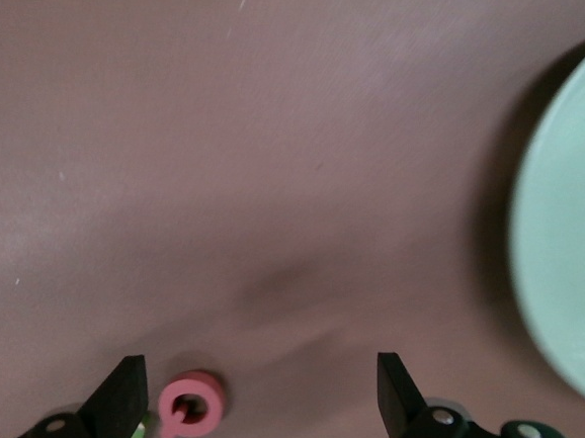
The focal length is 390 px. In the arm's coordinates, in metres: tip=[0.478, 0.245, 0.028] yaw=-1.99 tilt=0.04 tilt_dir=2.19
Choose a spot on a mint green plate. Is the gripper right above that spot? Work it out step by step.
Mint green plate: at (561, 205)
Going straight down, the gripper lands at: (266, 326)
Offset right in the image ≈ 0.141 m
Offset up in the image ≈ 0.060 m
Image right, in the arm's axes = (cos(yaw), sin(yaw)) = (cos(-1.99), sin(-1.99)) = (-0.407, -0.913)
Image up, in the arm's axes = (-sin(yaw), cos(yaw)) = (0.913, -0.407)
Move = offset right × image right + offset up × image up = 0.141 × (-0.407, -0.913) + 0.060 × (0.913, -0.407) = (-0.003, -0.153) m
New position = tip + move = (0.478, 0.245) + (-0.003, -0.153) = (0.475, 0.092) m
Length of the move = √((-0.003)² + (-0.153)²) = 0.153 m
Lined up (within 0.02 m)? 0.153 ≥ 0.02, so no
